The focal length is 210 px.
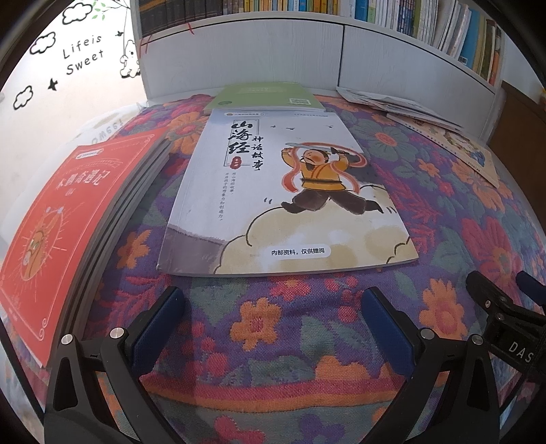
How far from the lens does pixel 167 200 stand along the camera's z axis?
0.148 metres

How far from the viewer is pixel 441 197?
157mm

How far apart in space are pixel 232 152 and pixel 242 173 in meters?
0.033

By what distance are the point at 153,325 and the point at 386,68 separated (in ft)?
1.840

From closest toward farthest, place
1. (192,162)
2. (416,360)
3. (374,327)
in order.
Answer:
1. (416,360)
2. (374,327)
3. (192,162)

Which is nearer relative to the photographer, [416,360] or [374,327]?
[416,360]

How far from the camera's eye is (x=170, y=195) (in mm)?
152

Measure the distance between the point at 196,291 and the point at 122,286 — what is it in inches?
2.07

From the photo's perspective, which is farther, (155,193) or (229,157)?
(229,157)

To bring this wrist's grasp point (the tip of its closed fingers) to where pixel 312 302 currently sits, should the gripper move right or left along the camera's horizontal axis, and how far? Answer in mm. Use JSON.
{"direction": "right", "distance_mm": 22}

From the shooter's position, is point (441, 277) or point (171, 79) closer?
point (441, 277)

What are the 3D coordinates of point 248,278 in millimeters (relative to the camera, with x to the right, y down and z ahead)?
(-12, 28, 113)

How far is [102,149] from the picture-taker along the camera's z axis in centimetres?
16.9

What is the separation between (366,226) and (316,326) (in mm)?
74

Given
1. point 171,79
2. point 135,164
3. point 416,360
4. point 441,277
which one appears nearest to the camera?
point 416,360

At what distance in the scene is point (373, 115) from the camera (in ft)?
0.886

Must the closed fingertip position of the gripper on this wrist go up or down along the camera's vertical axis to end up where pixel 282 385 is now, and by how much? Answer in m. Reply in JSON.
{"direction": "down", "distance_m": 0.038}

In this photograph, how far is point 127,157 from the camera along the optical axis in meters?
0.149

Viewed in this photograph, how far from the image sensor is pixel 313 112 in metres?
0.245

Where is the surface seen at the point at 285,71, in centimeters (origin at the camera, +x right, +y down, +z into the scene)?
(3.2, -34.7, 37.0)

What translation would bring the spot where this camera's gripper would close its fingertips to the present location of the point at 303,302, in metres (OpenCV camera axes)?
(0.018, 0.004, -0.026)

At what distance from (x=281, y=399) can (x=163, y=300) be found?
73 mm

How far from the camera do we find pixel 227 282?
112 mm

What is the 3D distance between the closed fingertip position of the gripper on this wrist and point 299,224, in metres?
0.041

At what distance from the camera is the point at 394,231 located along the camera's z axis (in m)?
0.128

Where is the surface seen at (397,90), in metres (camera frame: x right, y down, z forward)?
(0.301, -0.324, 0.348)

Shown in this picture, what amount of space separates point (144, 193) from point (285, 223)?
0.122 meters
